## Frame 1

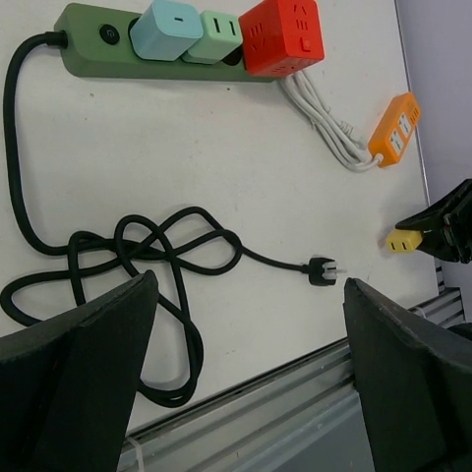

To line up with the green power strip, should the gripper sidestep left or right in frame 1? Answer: left
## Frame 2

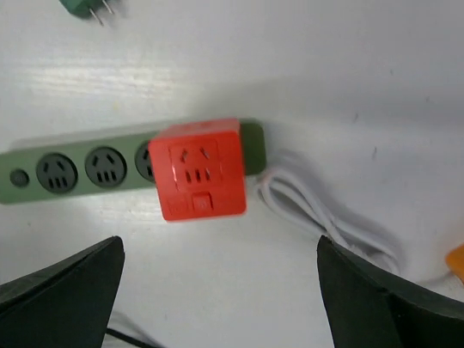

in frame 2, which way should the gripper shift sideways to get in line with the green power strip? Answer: left
